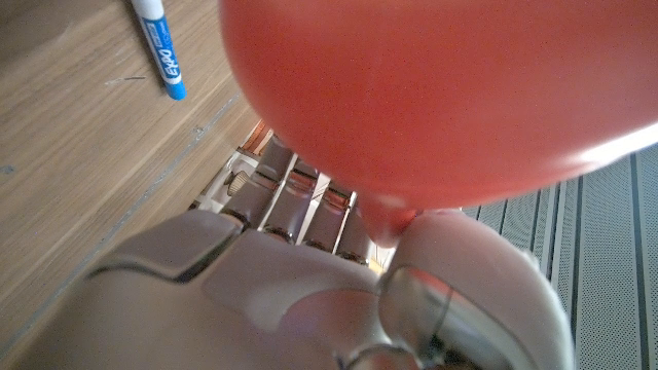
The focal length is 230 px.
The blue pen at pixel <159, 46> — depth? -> It's roughly 19.1 cm from the lens.
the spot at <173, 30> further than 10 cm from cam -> yes
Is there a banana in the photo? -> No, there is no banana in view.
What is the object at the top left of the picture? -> It is an Expo marker with a blue cap.
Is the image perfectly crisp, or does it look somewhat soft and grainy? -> The image looks somewhat soft and grainy.
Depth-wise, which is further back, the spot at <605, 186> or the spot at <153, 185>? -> Probably the spot at <605, 186>.
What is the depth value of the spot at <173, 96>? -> 24.6 cm.
